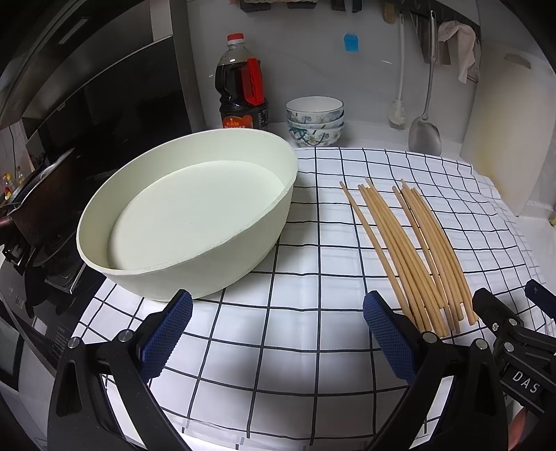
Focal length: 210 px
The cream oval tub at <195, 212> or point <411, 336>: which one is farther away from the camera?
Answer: The cream oval tub at <195, 212>
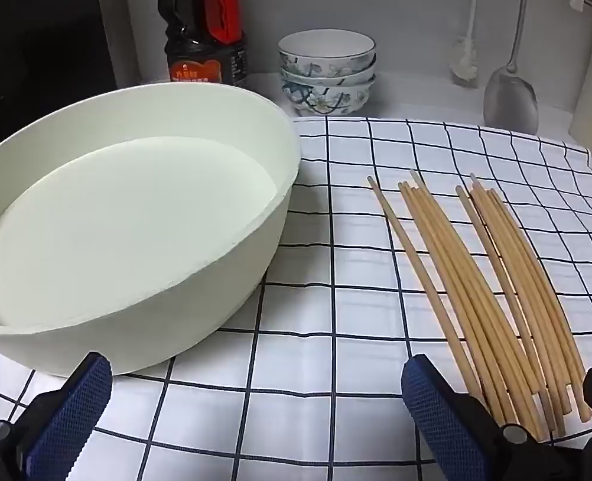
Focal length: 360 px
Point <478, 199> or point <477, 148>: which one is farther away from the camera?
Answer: Point <477, 148>
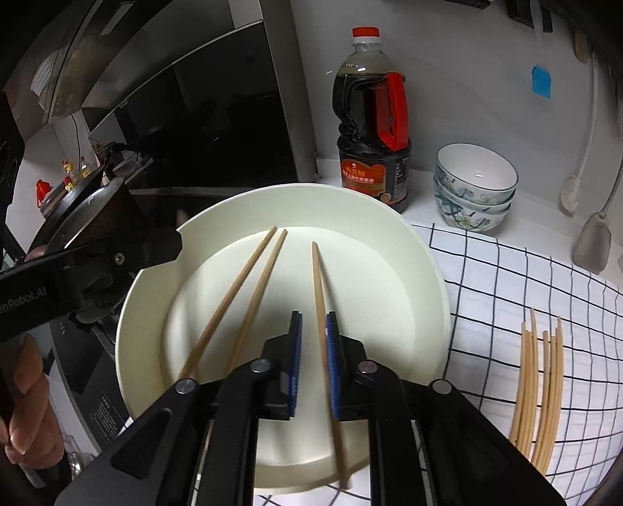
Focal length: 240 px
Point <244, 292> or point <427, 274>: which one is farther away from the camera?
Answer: Point <244, 292>
